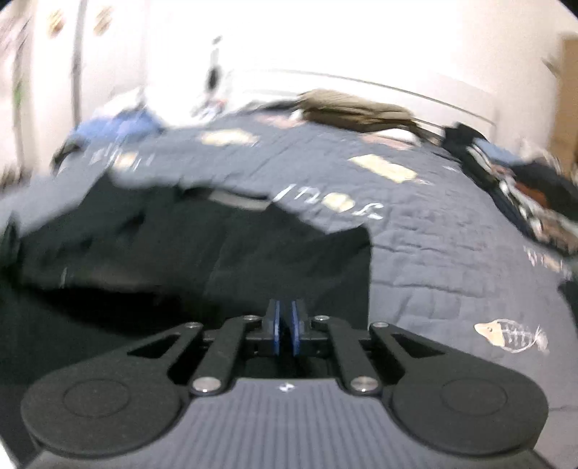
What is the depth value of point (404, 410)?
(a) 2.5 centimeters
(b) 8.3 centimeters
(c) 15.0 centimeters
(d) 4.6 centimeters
(d)
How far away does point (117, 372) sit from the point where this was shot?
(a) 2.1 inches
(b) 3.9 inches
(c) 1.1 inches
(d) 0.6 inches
(a)
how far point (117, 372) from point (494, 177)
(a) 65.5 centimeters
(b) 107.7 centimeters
(b)
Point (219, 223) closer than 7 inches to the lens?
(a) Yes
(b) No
(b)
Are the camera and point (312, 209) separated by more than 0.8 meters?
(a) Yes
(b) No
(b)
